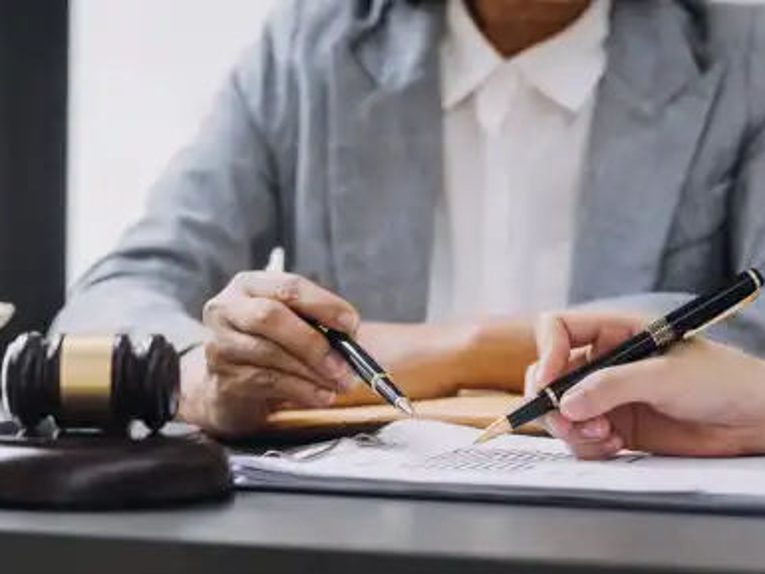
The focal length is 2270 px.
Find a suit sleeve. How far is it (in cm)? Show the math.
Pixel: (195, 215)
Opposite edges: (124, 330), (287, 40)
Span in the image = √((287 − 124)² + (330 − 40)²) = 333 px
Real span ≈ 24.0 cm
Distance from the camera = focal length × real span ÷ span in the image = 2270 × 24.0 ÷ 333 = 163.6 cm
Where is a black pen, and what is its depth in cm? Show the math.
Pixel: (640, 346)
Opposite edges: (475, 441), (764, 279)
Span in the image = √((764 − 475)² + (441 − 279)²) = 331 px
Real span ≈ 15.3 cm
Distance from the camera = focal length × real span ÷ span in the image = 2270 × 15.3 ÷ 331 = 104.9 cm
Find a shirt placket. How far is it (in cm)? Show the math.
Pixel: (497, 189)
Opposite edges: (497, 312), (501, 68)
Span in the image = √((501 − 497)² + (312 − 68)²) = 244 px
Real span ≈ 18.1 cm
Distance from the camera = focal length × real span ÷ span in the image = 2270 × 18.1 ÷ 244 = 168.4 cm
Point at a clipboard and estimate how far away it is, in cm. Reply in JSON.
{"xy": [503, 489], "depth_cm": 91.9}
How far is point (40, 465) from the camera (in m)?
0.879
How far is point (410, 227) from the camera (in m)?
1.635
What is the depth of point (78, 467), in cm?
87.9
